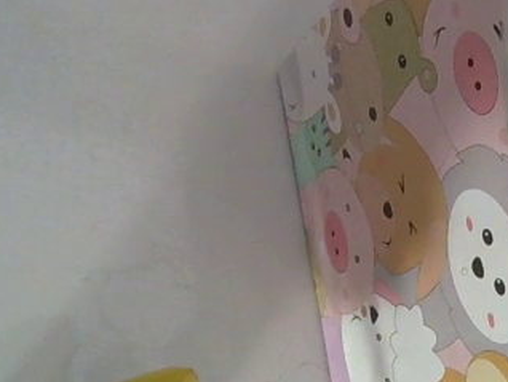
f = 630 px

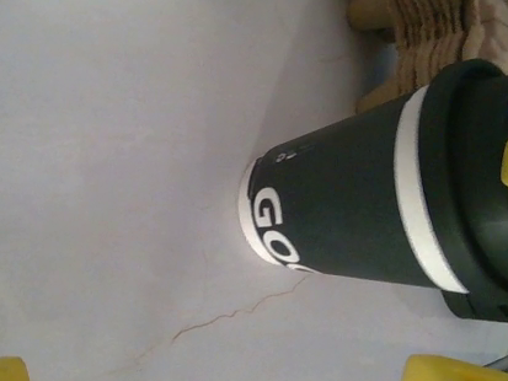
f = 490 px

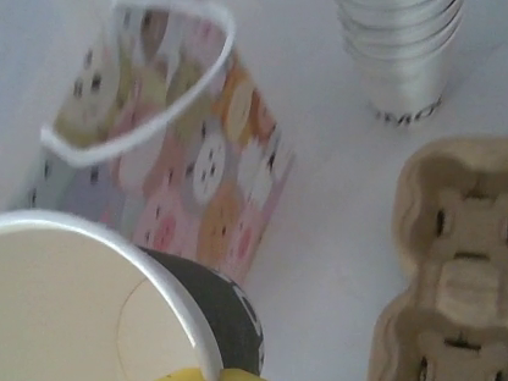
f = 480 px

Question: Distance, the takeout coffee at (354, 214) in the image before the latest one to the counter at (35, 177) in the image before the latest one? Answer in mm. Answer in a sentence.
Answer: A straight line from the takeout coffee at (354, 214) in the image before the latest one to the counter at (35, 177) in the image before the latest one would be 119 mm long.

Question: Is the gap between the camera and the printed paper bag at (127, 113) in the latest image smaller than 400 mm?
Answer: yes

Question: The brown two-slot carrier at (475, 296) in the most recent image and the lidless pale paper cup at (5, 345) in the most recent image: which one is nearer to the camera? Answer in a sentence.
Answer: Comparing the brown two-slot carrier at (475, 296) in the most recent image and the lidless pale paper cup at (5, 345) in the most recent image, the smaller distance from the camera belongs to the lidless pale paper cup.

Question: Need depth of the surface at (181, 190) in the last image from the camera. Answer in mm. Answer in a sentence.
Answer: The z-distance from the camera to the surface at (181, 190) in the last image is 313 mm.

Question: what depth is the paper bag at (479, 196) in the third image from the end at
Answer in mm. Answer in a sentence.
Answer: The distance from the camera to the paper bag at (479, 196) in the third image from the end comes out to 193 mm.

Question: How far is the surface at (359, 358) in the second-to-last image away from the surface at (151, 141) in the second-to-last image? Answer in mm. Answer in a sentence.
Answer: The Euclidean distance from the surface at (359, 358) in the second-to-last image to the surface at (151, 141) in the second-to-last image measures 186 mm.

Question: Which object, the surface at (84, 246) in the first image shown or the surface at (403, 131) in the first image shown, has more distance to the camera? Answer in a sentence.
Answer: Between the surface at (84, 246) in the first image shown and the surface at (403, 131) in the first image shown, the one lying at greater depth is the surface at (84, 246) in the first image shown.

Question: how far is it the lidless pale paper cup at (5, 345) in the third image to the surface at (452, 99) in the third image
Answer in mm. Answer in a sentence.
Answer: The actual distance between the lidless pale paper cup at (5, 345) in the third image and the surface at (452, 99) in the third image is close to 438 mm.

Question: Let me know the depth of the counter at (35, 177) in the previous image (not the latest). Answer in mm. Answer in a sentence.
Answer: The counter at (35, 177) in the previous image (not the latest) sits 172 mm from the camera.

